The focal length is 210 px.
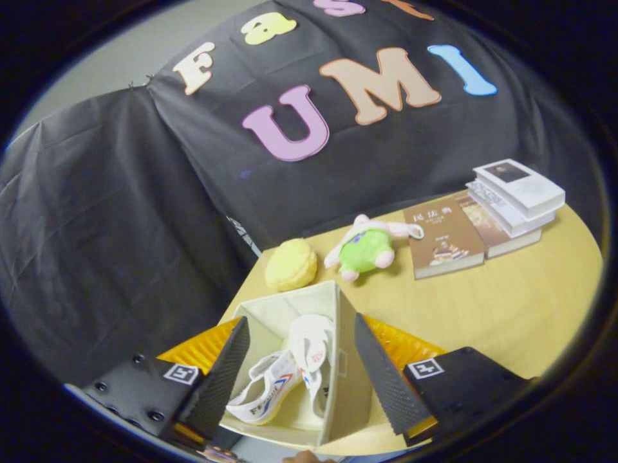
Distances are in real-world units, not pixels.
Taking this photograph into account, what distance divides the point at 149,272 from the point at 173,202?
370 mm

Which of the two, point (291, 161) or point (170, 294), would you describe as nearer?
point (170, 294)

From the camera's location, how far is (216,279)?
859 mm

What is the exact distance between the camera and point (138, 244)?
58.2 centimetres

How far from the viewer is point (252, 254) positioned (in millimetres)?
1125

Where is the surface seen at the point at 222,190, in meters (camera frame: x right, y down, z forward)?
(-0.420, -0.236, 0.955)

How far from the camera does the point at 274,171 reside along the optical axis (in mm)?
851

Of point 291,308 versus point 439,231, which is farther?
point 439,231

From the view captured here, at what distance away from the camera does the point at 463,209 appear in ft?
1.549

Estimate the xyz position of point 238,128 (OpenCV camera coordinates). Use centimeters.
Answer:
(-29.8, -51.0, 77.3)

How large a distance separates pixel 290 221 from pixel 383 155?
0.527 m

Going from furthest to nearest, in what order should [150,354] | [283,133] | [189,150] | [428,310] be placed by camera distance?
[189,150] > [283,133] > [150,354] > [428,310]

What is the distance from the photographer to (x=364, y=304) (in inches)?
16.38

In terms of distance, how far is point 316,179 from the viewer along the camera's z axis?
0.830m

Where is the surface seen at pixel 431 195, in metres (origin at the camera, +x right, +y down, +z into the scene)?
(0.491, -0.171, 0.736)

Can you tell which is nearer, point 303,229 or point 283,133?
point 283,133

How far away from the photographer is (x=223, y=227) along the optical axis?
39.76 inches

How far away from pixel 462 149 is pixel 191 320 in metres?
1.282

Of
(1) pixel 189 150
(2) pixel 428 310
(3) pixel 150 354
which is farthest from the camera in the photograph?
(1) pixel 189 150

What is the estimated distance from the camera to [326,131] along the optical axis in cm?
70.7

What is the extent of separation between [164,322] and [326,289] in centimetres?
65.8

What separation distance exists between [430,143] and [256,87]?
2.349 ft

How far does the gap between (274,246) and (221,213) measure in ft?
1.127
